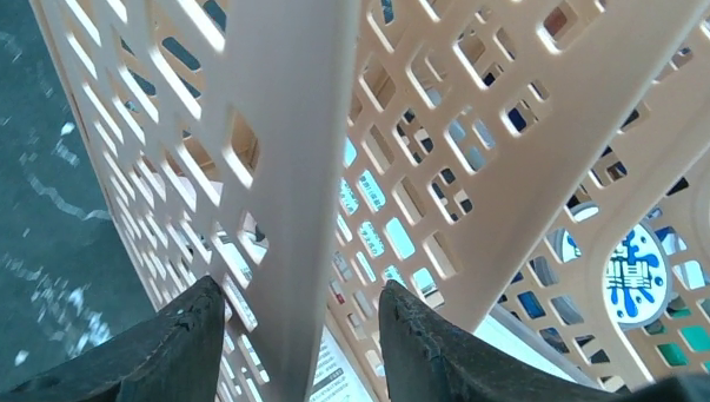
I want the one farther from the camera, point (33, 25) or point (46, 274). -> Point (33, 25)
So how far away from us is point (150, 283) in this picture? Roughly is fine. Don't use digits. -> Twenty-three centimetres
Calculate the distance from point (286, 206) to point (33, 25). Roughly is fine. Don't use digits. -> Twenty-nine centimetres
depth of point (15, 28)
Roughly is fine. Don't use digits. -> Twenty-nine centimetres
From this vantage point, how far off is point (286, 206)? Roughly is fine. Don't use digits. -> Ten centimetres
